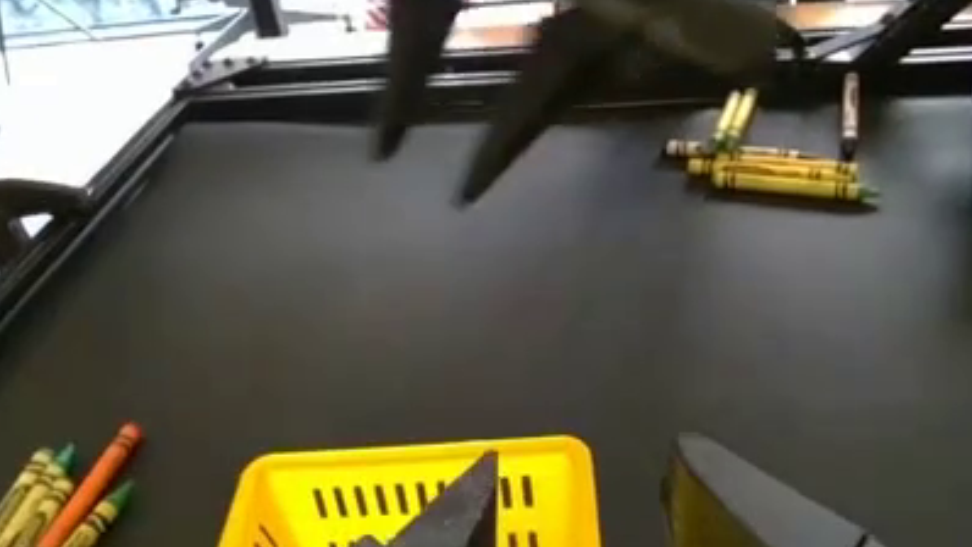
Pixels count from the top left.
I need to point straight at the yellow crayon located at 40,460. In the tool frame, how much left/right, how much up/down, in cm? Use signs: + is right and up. [-20.8, -11.2]
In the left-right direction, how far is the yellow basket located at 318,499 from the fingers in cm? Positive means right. -6.9
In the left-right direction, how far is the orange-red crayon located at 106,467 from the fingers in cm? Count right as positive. -17.6
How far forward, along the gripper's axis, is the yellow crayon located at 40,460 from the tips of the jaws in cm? 20.7
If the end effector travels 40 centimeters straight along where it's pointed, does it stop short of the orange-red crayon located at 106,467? No.
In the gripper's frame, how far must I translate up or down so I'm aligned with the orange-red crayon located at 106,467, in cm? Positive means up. -11.2
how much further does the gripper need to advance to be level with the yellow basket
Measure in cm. 13.5
